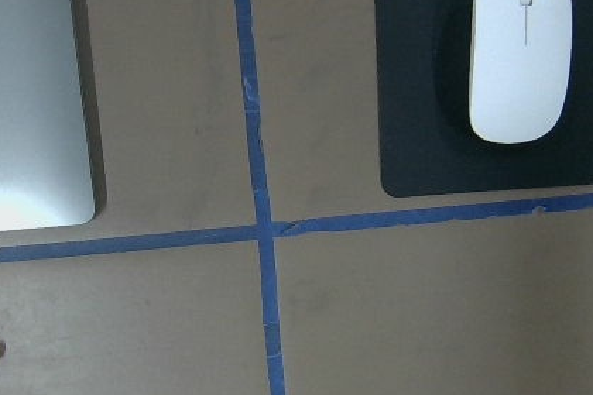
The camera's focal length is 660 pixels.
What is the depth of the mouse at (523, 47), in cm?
38.9
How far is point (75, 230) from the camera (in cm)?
42.7
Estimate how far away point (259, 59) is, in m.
0.410
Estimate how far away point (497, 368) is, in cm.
44.1
